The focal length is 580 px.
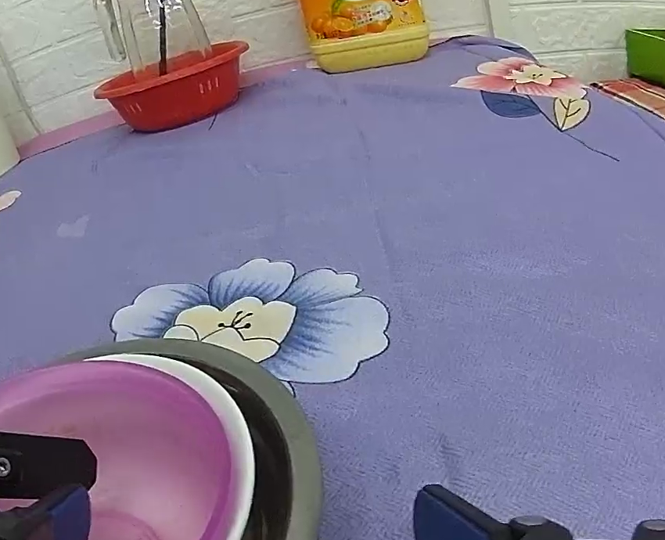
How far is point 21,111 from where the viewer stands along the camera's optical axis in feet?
2.434

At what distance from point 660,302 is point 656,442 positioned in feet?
0.259

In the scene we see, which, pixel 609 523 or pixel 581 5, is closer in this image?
pixel 609 523

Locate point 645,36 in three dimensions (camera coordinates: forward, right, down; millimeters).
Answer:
(720, 464, -352)

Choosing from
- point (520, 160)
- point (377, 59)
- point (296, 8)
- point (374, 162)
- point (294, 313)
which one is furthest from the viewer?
point (296, 8)

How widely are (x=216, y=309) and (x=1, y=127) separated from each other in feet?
1.921

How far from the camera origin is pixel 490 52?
0.637 m

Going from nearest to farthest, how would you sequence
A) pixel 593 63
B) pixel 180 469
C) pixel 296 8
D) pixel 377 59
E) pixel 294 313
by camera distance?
pixel 180 469
pixel 294 313
pixel 377 59
pixel 296 8
pixel 593 63

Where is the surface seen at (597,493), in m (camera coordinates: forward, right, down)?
(0.157, 0.083, 0.065)

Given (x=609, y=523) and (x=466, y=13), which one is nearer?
(x=609, y=523)

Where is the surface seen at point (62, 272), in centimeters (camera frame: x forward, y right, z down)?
(36.2, -17.9, -0.2)

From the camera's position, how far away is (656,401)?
0.182m

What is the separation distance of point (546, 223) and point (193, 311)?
188 millimetres

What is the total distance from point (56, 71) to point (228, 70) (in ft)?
0.964

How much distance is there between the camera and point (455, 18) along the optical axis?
75.3 cm

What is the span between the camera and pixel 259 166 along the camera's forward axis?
1.448 feet

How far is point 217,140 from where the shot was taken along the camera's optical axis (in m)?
0.530

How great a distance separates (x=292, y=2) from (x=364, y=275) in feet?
1.887

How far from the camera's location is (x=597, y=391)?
0.629 ft

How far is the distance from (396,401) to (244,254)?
0.150m

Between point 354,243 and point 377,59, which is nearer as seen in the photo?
point 354,243

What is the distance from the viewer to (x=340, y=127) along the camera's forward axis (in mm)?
485

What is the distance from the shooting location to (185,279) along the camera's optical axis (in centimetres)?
31.6
